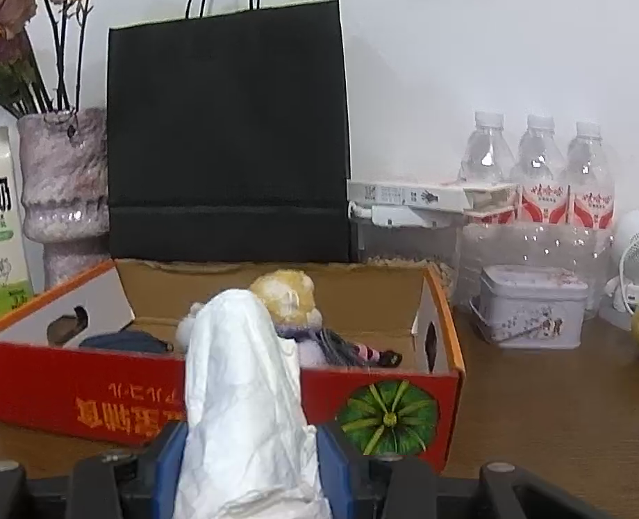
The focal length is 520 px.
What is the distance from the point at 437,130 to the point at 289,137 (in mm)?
190

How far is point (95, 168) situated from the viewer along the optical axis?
51.6 cm

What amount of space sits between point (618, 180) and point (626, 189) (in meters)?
0.016

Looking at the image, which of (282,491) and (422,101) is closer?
(282,491)

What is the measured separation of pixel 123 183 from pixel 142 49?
0.143 meters

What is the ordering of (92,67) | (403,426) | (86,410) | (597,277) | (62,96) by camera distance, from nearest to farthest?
(403,426)
(86,410)
(62,96)
(597,277)
(92,67)

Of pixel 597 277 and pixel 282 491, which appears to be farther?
pixel 597 277

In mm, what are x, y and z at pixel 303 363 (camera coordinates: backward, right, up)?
(-315, -9, -64)

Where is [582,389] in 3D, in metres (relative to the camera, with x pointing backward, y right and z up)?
(-0.384, 0.224, -0.102)

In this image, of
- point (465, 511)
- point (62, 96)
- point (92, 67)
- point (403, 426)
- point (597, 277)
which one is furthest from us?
point (92, 67)

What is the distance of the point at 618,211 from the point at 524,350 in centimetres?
24.3

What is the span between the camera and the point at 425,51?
0.547m

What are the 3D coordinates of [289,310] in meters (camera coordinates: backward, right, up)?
(-0.366, -0.021, -0.036)

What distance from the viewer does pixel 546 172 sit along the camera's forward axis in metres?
0.539

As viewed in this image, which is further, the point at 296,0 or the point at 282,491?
the point at 296,0

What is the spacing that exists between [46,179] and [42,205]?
1.15 inches

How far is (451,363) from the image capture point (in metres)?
0.280

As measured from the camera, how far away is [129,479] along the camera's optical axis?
8.8 cm

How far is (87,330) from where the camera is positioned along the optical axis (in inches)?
17.24

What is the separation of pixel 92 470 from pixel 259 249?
1.391 ft

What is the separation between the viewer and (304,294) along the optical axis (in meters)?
0.377

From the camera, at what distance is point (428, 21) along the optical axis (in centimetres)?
53.9

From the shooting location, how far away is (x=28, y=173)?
501 millimetres
